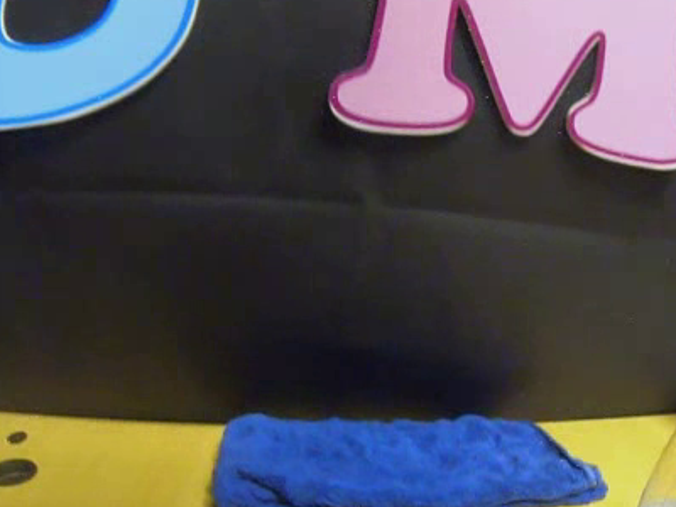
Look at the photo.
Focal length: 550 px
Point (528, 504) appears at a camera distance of 0.39m.
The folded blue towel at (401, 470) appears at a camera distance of 0.43m.
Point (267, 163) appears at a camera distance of 0.44m.
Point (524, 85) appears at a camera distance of 0.43m.
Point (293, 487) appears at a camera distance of 0.39m.
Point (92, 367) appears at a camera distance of 0.50m.
